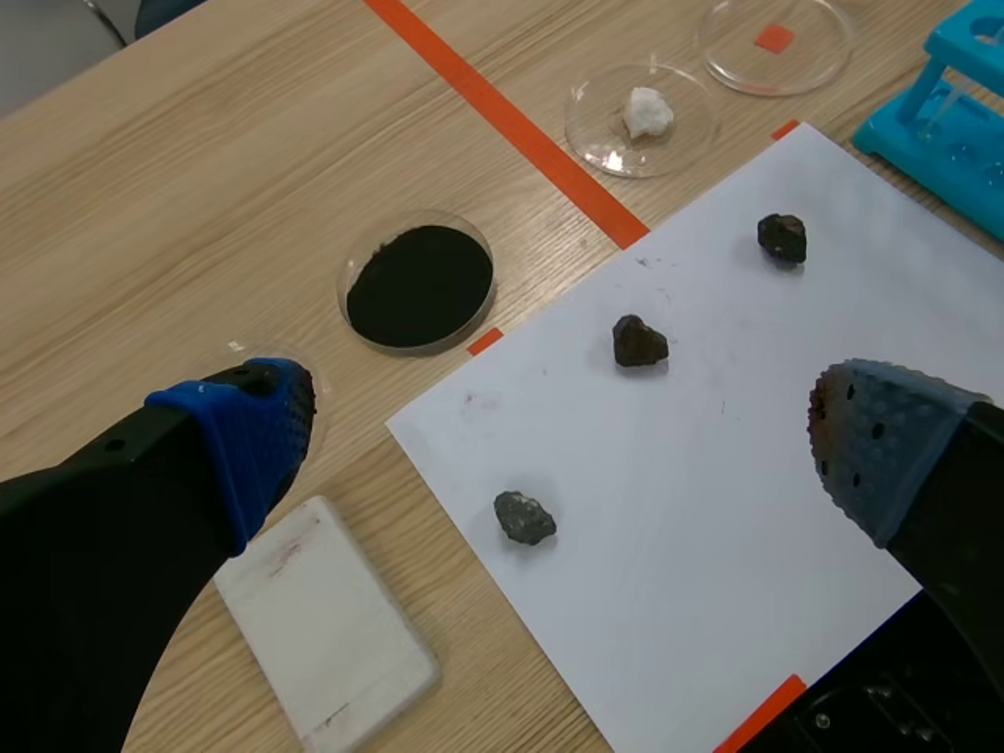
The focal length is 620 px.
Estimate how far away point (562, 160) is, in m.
0.373
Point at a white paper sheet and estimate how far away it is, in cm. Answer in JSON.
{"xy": [702, 576], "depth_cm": 27.2}
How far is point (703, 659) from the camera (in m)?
0.259
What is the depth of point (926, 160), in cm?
32.2
